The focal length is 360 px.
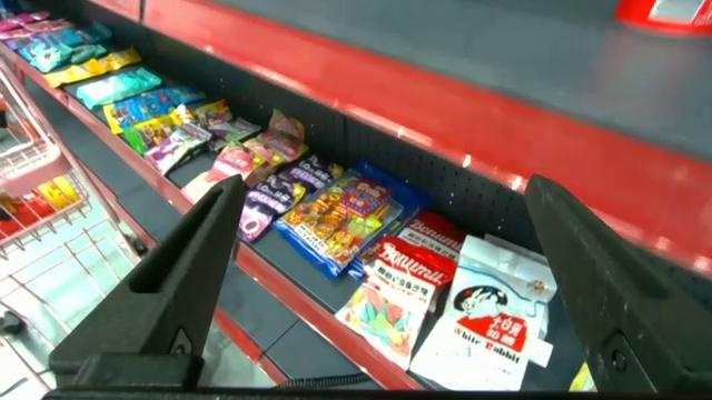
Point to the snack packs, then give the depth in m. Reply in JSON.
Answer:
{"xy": [346, 217], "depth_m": 0.645}

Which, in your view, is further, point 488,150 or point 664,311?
point 488,150

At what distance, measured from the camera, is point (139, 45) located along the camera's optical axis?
3.962ft

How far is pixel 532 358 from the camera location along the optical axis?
48.0 cm

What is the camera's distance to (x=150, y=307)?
0.075 metres

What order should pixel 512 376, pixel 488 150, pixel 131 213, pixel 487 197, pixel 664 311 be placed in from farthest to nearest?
pixel 131 213, pixel 487 197, pixel 512 376, pixel 488 150, pixel 664 311

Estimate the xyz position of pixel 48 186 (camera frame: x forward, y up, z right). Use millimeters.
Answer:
(509, 19, -424)

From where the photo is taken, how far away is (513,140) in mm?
191

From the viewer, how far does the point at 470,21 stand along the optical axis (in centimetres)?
27.1

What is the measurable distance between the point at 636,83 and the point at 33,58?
63.24 inches

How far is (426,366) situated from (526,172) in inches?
14.82

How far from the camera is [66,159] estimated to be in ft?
1.641

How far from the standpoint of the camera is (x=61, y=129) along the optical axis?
1.551 meters

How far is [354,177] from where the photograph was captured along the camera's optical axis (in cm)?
72.7

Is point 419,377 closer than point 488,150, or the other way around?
point 488,150

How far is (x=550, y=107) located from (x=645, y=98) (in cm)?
5.3

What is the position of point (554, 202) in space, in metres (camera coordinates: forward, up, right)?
(0.110, -0.001, 0.060)

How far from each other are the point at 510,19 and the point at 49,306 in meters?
1.304
